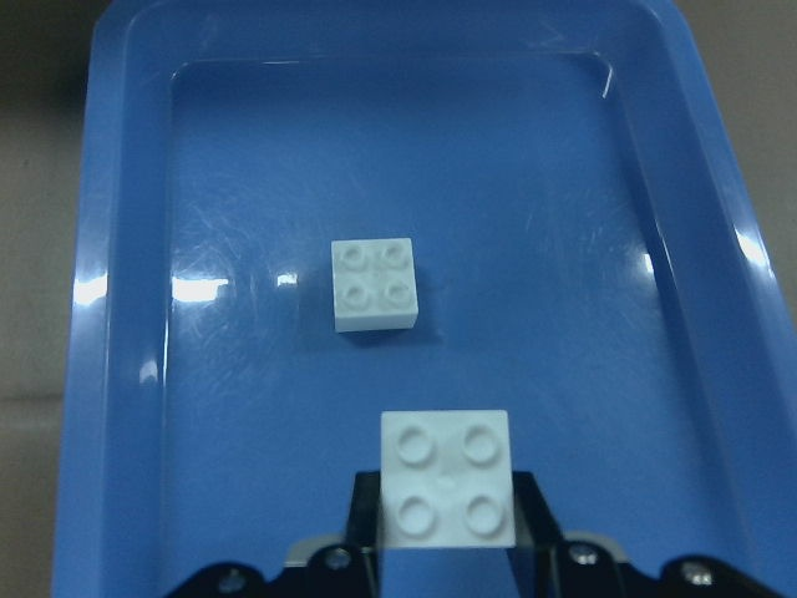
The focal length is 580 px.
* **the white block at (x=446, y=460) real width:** 32 mm
